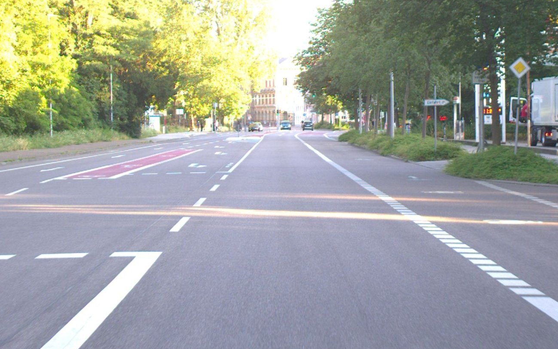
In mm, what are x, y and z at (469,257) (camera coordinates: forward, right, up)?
(16508, 2144, -924)

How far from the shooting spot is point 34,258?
53.4 feet

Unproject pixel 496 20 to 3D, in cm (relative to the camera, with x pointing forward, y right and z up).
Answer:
(3960, 588, 413)

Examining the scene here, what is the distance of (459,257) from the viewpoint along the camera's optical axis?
16494 millimetres

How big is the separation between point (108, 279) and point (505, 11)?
29245 mm

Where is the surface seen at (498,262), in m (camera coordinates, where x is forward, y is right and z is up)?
(15.97, 2.39, -0.95)

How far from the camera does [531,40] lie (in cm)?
4345

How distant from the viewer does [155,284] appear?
1367cm

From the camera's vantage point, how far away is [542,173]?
1418 inches

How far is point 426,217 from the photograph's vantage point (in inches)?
907

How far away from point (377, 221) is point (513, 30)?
2092cm

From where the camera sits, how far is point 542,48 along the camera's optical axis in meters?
38.3

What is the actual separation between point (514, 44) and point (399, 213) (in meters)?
16.1

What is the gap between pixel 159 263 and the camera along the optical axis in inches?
612

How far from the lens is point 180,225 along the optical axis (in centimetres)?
2104
